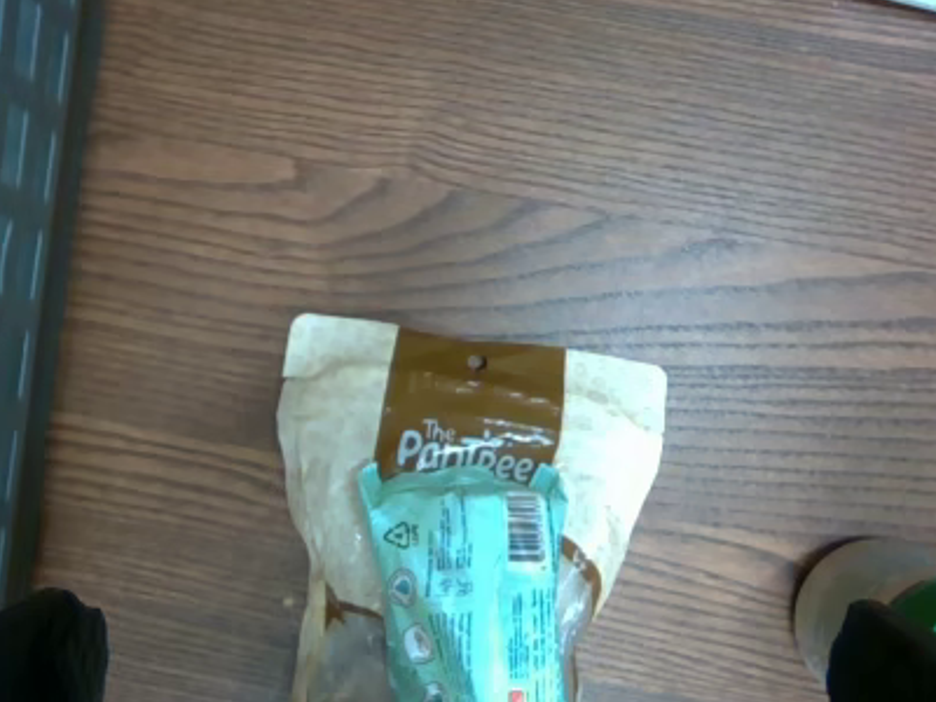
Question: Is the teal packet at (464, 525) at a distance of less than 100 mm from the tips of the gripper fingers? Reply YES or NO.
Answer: NO

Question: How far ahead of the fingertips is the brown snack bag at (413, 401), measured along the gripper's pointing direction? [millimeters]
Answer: About 186 mm along the axis.

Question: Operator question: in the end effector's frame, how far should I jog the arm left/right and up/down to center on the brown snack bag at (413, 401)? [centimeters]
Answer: Shift 1.7 cm left and 6.8 cm down.

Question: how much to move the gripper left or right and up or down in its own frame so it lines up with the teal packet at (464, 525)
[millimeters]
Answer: It's 2 mm right and 95 mm down in the gripper's frame.

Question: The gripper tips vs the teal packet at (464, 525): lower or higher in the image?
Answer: In the image, the gripper tips appear lower than the teal packet at (464, 525).

